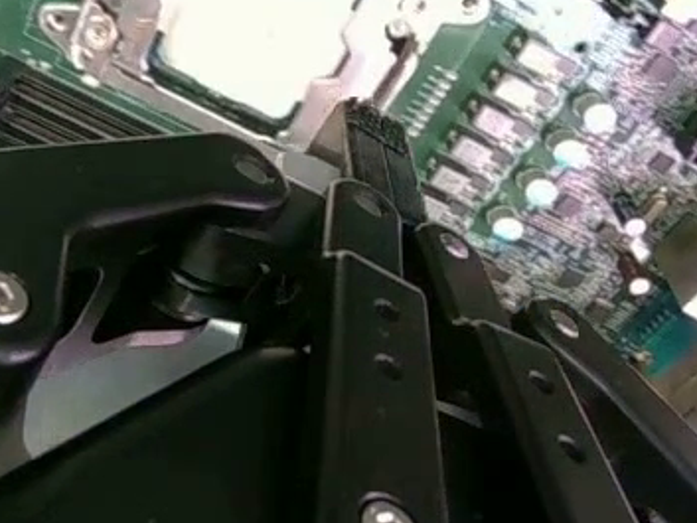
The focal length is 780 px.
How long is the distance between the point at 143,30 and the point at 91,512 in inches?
6.26

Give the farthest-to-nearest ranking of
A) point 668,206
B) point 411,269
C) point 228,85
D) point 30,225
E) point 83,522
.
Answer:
point 668,206, point 228,85, point 411,269, point 30,225, point 83,522

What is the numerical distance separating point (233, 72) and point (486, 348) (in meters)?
0.125

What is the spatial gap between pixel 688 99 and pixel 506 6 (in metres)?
0.057

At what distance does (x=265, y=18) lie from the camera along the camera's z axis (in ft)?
0.631

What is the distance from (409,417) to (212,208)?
0.041m

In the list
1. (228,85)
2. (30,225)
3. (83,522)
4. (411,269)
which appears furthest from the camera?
(228,85)

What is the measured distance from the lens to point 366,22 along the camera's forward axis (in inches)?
7.62

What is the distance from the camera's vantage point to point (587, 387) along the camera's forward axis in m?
0.115

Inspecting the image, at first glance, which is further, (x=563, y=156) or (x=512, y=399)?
(x=563, y=156)

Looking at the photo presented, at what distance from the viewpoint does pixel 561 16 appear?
20.1 centimetres

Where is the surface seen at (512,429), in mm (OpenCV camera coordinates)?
(18, 18, 89)

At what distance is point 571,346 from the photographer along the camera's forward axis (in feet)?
0.397

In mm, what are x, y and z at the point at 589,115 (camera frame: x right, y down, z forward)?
(63, -39, 208)

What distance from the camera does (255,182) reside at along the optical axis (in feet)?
0.368

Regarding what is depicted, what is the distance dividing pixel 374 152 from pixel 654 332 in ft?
0.471

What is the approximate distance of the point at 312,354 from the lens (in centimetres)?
8.7

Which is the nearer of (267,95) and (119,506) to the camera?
(119,506)

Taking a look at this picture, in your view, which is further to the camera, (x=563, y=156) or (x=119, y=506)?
(x=563, y=156)

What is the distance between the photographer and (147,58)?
200mm

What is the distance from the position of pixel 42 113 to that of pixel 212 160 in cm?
12.5

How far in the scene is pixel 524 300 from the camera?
0.832 feet

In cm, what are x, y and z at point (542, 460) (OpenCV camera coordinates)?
(2.0, 2.1, 8.4)
